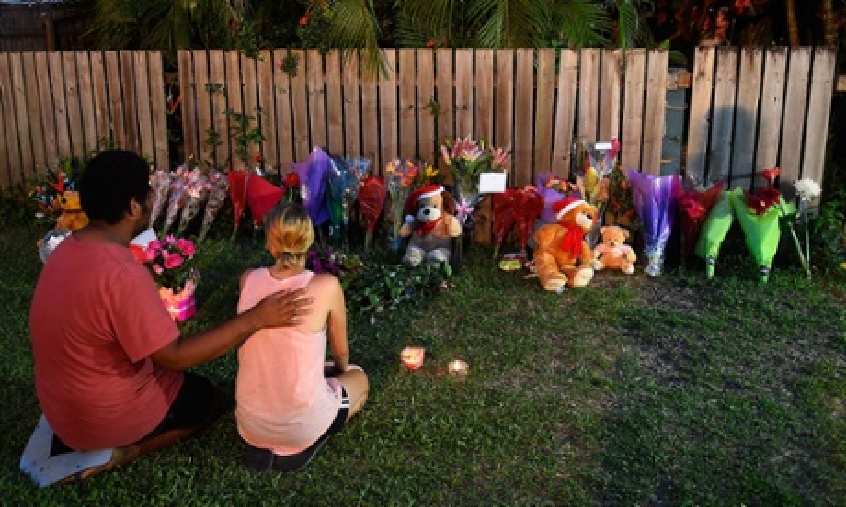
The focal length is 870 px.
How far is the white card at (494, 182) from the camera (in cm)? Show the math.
Opposite edges: (478, 182), (506, 182)
True size ~ 19.6 cm
Apparent size = 506 - 478 = 28 px
Distance from the camera = focal length * true size / apparent size = 870 * 19.6 / 28 = 609.0 cm
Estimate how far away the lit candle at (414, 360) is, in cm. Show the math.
Opposite edges: (400, 358), (425, 358)
True size ~ 12.8 cm
Apparent size = 425 - 400 = 25 px
Distance from the camera = focal length * true size / apparent size = 870 * 12.8 / 25 = 445.4 cm
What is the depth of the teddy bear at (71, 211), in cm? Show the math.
Opposite edges: (71, 190), (71, 231)
True size ~ 28.7 cm
Apparent size = 231 - 190 = 41 px
Distance from the camera = focal length * true size / apparent size = 870 * 28.7 / 41 = 609.0 cm
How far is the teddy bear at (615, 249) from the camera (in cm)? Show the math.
Opposite edges: (615, 225), (615, 270)
True size ~ 30.5 cm
Apparent size = 270 - 225 = 45 px
Distance from the camera = focal length * true size / apparent size = 870 * 30.5 / 45 = 589.7 cm
